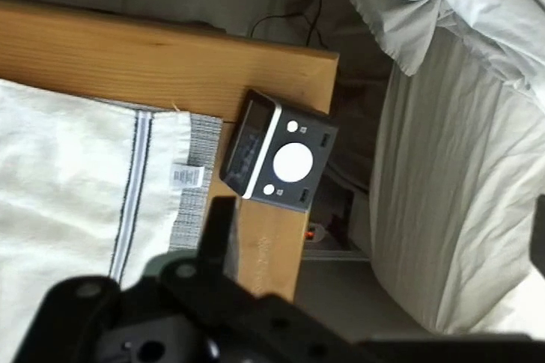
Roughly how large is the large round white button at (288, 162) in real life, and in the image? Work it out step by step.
Physical size ≈ 4.0 cm
Edges: (272, 162), (312, 162)
Size in the image = 312 - 272 = 40 px
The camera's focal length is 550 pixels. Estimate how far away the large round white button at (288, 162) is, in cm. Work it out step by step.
Depth = focal length · physical size / size in the image = 550 · 4.0 / 40 = 55.0 cm
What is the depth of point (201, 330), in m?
0.100
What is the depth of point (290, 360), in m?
0.082
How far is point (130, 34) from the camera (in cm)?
52.0
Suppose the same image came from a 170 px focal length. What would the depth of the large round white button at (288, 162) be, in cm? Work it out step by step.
Depth = focal length · physical size / size in the image = 170 · 4.0 / 40 = 17.0 cm
